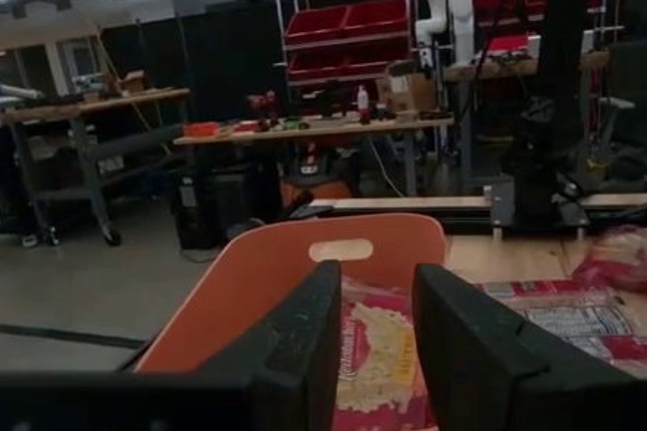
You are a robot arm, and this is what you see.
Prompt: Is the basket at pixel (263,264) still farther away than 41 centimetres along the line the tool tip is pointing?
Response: No

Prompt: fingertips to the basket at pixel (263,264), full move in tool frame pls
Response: Move the gripper 8.1 centimetres left, 14.8 centimetres down and 29.7 centimetres forward.

